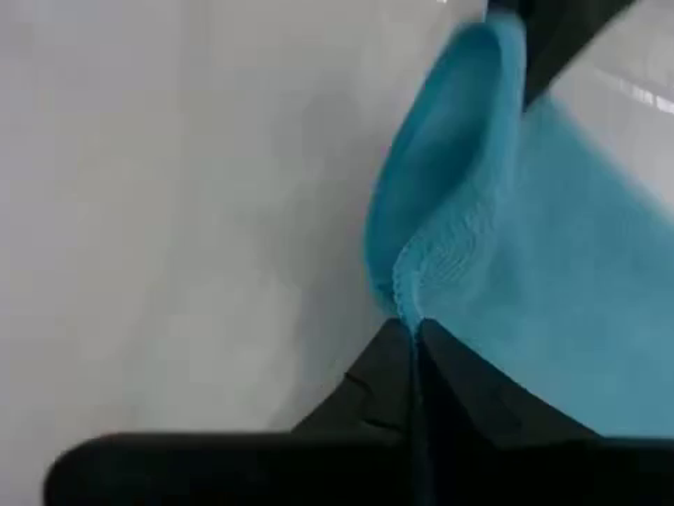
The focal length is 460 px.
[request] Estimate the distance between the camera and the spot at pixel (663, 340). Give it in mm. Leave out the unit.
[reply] 197
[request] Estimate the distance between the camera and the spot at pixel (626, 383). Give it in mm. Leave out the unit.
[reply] 183
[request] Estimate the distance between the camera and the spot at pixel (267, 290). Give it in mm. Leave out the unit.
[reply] 161
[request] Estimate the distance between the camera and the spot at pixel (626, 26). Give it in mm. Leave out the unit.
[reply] 326
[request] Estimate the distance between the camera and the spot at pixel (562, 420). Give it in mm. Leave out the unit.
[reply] 59
